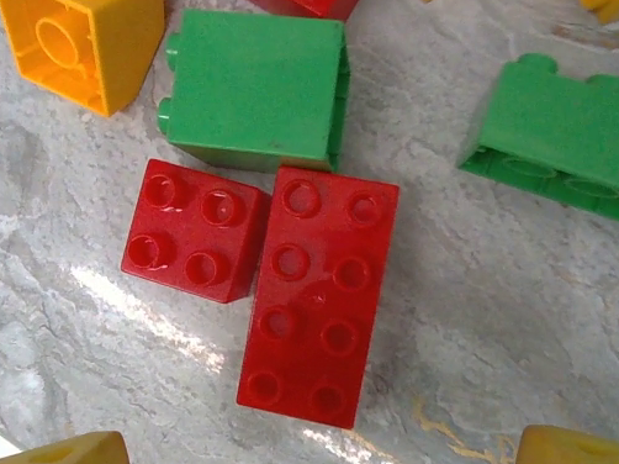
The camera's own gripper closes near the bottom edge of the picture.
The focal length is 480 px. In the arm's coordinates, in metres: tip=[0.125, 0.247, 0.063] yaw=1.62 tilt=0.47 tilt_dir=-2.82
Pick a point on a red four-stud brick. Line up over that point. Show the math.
Red four-stud brick: at (191, 231)
Spot straight below the gripper: (339, 411)
Gap right in the picture: about -0.037 m
Gap up in the picture: about 0.047 m
Picture right, in the arm's axes = (cos(yaw), sin(yaw)) = (cos(1.62), sin(1.62)) = (-0.049, 0.999)
Picture up, in the arm's axes = (-sin(yaw), cos(yaw)) = (-0.999, -0.049)
Move = gap right * picture right + gap up * picture up = -0.037 * (-0.049, 0.999) + 0.047 * (-0.999, -0.049) = (-0.045, -0.039) m
New position = tip + move = (0.125, 0.247) + (-0.045, -0.039) = (0.080, 0.208) m
Distance to move = sqrt((-0.045)^2 + (-0.039)^2) = 0.060 m
Lined up before the move (within 0.02 m)? 0.060 >= 0.02, so no
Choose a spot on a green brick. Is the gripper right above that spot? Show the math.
Green brick: at (255, 89)
Spot straight below the gripper: (339, 411)
Gap right in the picture: about -0.015 m
Gap up in the picture: about 0.077 m
Picture right, in the arm's axes = (cos(yaw), sin(yaw)) = (cos(1.62), sin(1.62)) = (-0.049, 0.999)
Picture up, in the arm's axes = (-sin(yaw), cos(yaw)) = (-0.999, -0.049)
Move = gap right * picture right + gap up * picture up = -0.015 * (-0.049, 0.999) + 0.077 * (-0.999, -0.049) = (-0.076, -0.019) m
New position = tip + move = (0.125, 0.247) + (-0.076, -0.019) = (0.049, 0.228) m
Distance to move = sqrt((-0.076)^2 + (-0.019)^2) = 0.078 m
Lined up (within 0.02 m)? 0.078 >= 0.02, so no
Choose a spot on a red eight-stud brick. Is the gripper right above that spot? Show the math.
Red eight-stud brick: at (319, 295)
Spot straight below the gripper: (339, 411)
Gap right in the picture: about -0.004 m
Gap up in the picture: about 0.029 m
Picture right, in the arm's axes = (cos(yaw), sin(yaw)) = (cos(1.62), sin(1.62)) = (-0.049, 0.999)
Picture up, in the arm's axes = (-sin(yaw), cos(yaw)) = (-0.999, -0.049)
Move = gap right * picture right + gap up * picture up = -0.004 * (-0.049, 0.999) + 0.029 * (-0.999, -0.049) = (-0.029, -0.005) m
New position = tip + move = (0.125, 0.247) + (-0.029, -0.005) = (0.096, 0.242) m
Distance to move = sqrt((-0.029)^2 + (-0.005)^2) = 0.029 m
Lined up (within 0.02 m)? 0.029 >= 0.02, so no
